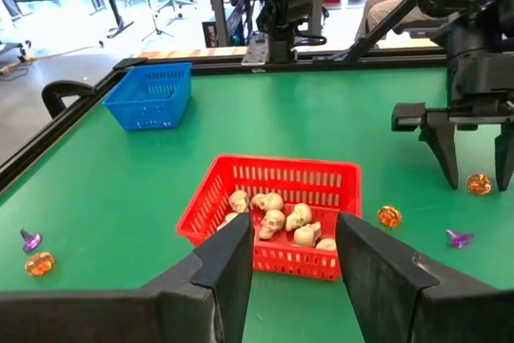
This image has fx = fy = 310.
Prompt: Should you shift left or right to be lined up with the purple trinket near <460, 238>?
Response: Right for the purple trinket near <460, 238>.

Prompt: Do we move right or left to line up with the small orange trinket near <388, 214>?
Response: Right, I think.

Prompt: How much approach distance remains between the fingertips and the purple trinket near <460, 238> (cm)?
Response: 15.4 cm.

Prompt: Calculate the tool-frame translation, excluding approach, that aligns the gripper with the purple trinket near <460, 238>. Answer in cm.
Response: To line the gripper up with the purple trinket near <460, 238> in its own frame, it should move 17.2 cm to the right and 10.0 cm down.

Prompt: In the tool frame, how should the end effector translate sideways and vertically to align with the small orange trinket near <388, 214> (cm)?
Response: It's 11.3 cm to the right and 8.9 cm down in the gripper's frame.

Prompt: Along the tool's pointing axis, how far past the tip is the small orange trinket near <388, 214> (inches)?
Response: The small orange trinket near <388, 214>: 7.1 in.

